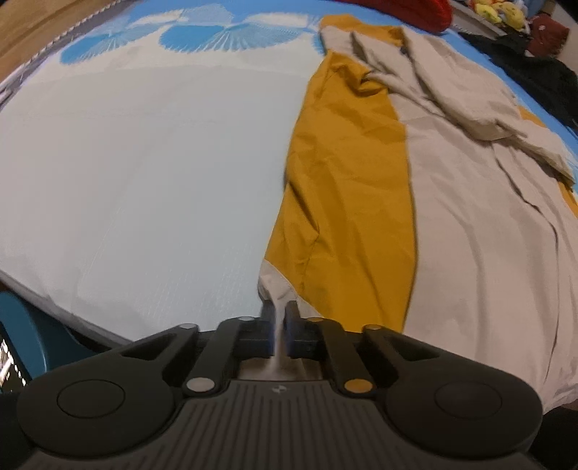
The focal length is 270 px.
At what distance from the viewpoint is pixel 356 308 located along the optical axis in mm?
162

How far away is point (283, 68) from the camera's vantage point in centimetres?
32.6

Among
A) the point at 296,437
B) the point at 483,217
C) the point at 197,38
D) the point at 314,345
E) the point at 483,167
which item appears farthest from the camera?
the point at 197,38

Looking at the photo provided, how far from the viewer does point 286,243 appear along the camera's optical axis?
7.13 inches

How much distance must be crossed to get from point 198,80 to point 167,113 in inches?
3.09

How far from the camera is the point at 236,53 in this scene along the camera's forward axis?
0.341m

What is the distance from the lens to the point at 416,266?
18.2 centimetres

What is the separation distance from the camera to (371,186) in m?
0.207

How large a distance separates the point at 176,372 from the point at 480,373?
8.9 cm

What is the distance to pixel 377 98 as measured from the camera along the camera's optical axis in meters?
0.284

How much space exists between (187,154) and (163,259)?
0.107 metres

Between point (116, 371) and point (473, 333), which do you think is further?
point (473, 333)

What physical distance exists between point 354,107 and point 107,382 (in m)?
0.301

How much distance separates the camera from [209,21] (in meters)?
0.415

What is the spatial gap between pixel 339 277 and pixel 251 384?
120 mm

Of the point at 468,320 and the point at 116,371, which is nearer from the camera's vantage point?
the point at 116,371

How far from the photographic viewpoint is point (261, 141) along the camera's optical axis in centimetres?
25.0

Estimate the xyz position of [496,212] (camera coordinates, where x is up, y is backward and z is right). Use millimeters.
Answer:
(29, -209, 221)

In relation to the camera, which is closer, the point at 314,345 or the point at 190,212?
the point at 314,345

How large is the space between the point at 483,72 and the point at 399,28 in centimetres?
20.0

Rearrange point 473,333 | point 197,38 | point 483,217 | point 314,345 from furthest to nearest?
point 197,38 → point 483,217 → point 473,333 → point 314,345

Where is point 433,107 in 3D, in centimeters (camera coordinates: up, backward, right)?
(19.3, -30.7, 21.9)

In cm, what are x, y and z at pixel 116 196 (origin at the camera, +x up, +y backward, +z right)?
(4.1, -20.8, -15.0)
